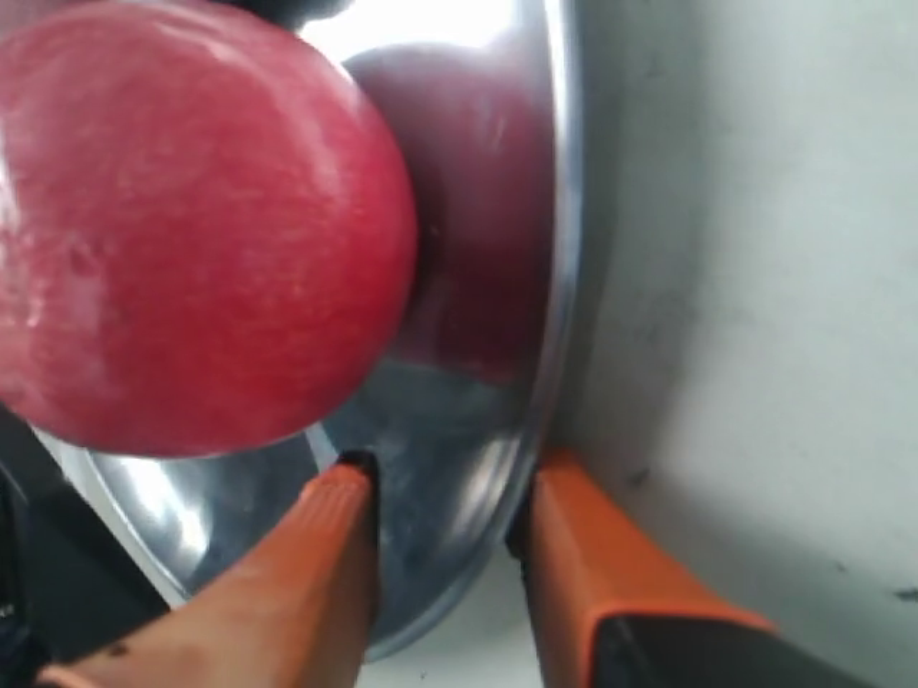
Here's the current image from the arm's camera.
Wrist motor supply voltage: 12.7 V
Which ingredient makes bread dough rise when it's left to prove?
Yeast
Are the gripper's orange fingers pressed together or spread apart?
Spread apart
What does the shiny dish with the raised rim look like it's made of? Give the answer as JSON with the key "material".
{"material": "metal"}
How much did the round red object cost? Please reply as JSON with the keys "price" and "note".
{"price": null, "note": "The photo can't show what it cost."}
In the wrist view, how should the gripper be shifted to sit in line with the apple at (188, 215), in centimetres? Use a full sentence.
To center the apple at (188, 215) on the tool axis, the gripper moves 3.7 centimeters to the left and 5.0 centimeters up.
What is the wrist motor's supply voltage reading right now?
12.7 V
